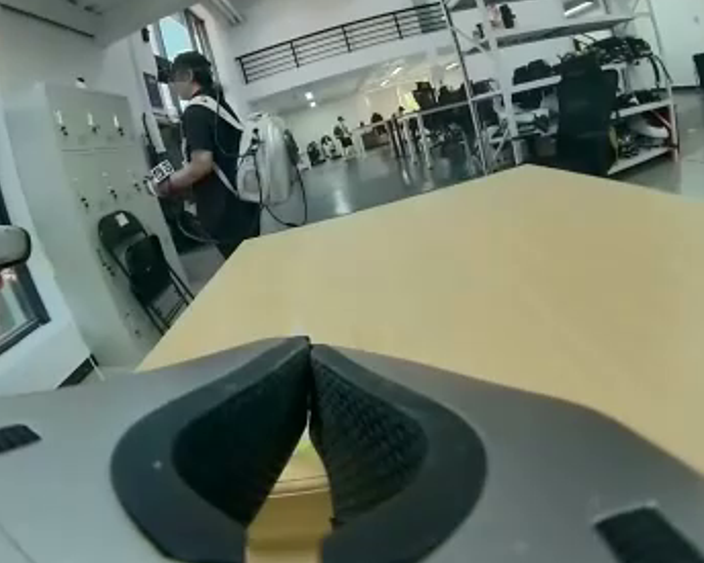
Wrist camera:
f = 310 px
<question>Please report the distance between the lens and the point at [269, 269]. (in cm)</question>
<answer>72.2 cm or so.</answer>
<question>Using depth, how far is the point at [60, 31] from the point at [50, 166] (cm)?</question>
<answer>Straight line: 142.1 cm.</answer>
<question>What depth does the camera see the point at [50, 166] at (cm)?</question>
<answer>The depth is 118.3 cm.</answer>
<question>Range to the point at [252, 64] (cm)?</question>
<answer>Its depth is about 362.9 cm.</answer>
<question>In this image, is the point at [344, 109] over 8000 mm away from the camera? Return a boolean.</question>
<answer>False</answer>
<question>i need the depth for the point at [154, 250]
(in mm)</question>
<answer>I'd estimate 1816 mm.</answer>
